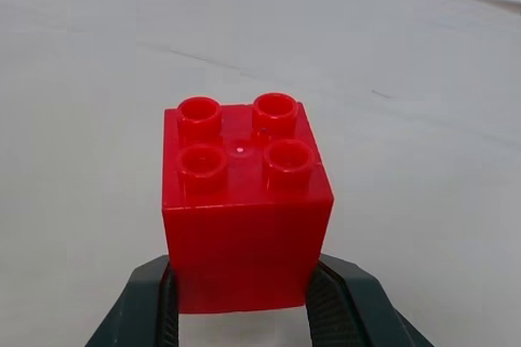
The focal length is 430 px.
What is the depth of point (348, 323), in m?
0.07
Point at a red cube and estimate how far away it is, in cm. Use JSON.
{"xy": [242, 207], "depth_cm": 7.7}
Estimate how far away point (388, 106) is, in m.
0.22
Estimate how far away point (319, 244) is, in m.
0.08
